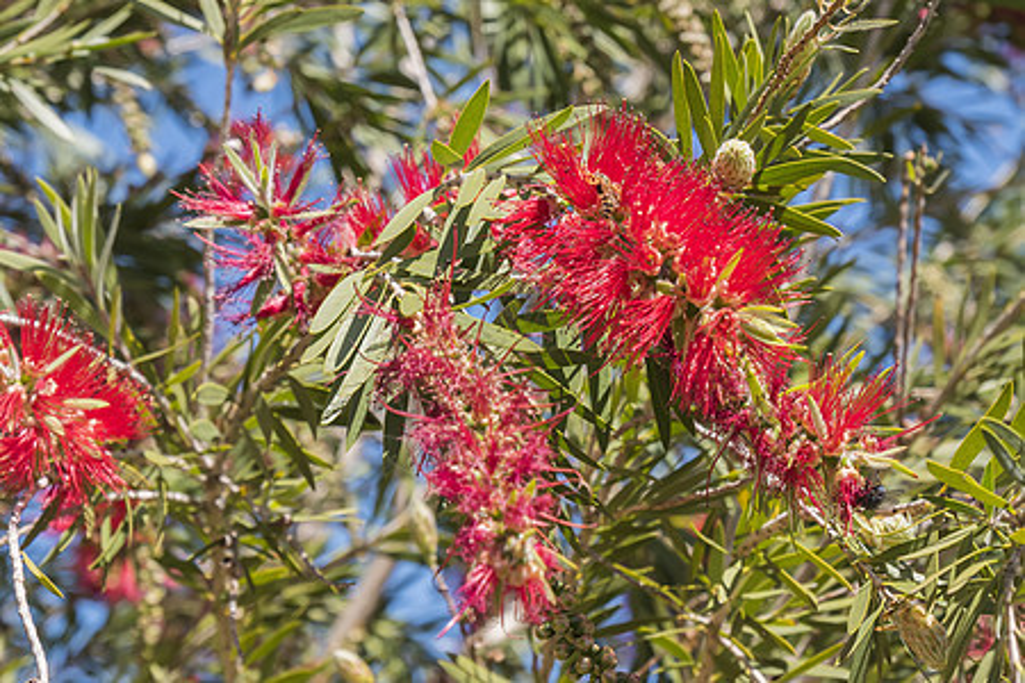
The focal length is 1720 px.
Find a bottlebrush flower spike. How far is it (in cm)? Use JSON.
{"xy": [481, 458], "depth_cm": 43.4}
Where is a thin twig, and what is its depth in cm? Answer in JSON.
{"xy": [914, 272], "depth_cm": 60.3}
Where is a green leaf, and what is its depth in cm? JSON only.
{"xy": [814, 171], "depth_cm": 48.8}
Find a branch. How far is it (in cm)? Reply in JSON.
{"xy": [260, 388], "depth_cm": 53.5}
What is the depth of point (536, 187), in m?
0.496
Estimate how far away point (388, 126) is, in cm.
76.3
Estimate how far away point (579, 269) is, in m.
0.465
